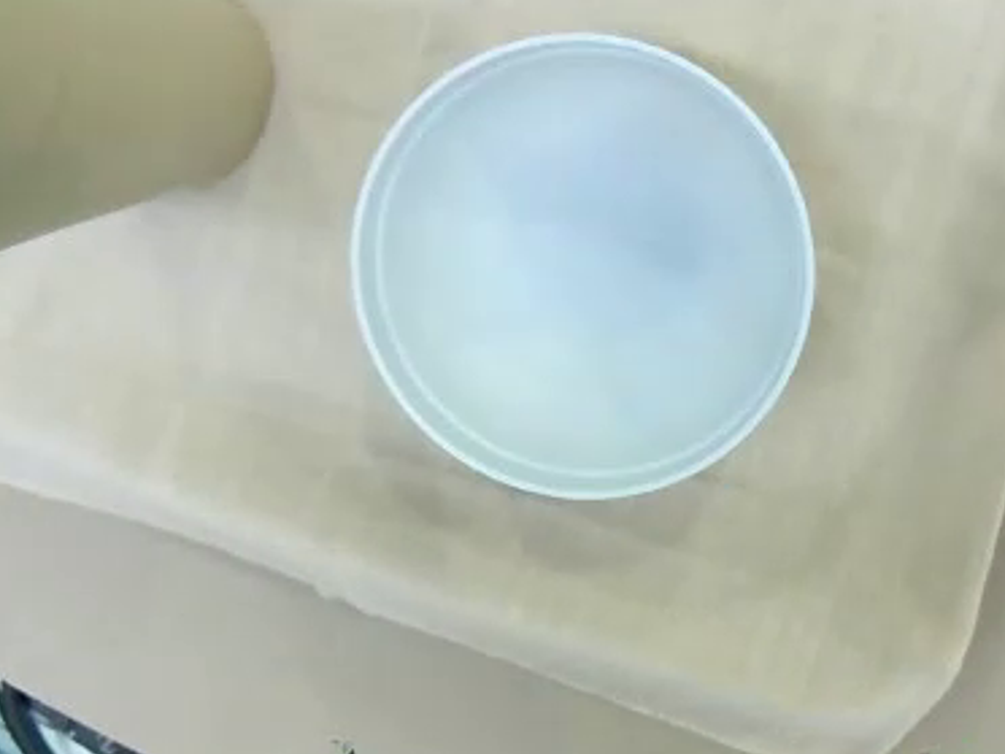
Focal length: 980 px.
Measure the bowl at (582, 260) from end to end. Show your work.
Physical size ≈ 11.5 cm
Opposite edges: (583, 33), (583, 498)
Apparent size = 498 − 33 = 465 px
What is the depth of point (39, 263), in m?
0.311
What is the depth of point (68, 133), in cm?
18.2
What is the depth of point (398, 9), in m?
0.260
